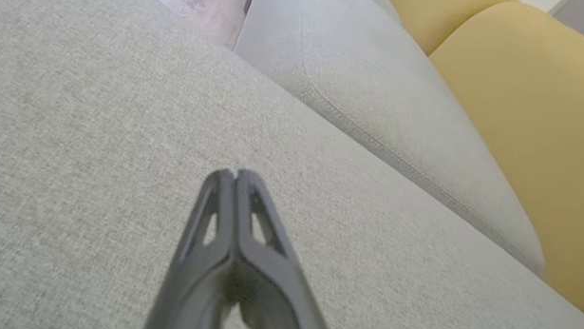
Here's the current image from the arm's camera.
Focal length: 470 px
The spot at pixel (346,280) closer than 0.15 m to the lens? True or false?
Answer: false
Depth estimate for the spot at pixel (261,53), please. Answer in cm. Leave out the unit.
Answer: 80.0
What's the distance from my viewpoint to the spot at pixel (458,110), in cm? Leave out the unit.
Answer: 107.8
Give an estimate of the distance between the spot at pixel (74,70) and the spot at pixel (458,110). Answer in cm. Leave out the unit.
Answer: 98.2
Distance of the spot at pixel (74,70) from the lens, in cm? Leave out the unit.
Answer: 22.1
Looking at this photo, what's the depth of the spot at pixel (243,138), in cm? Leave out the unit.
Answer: 28.8
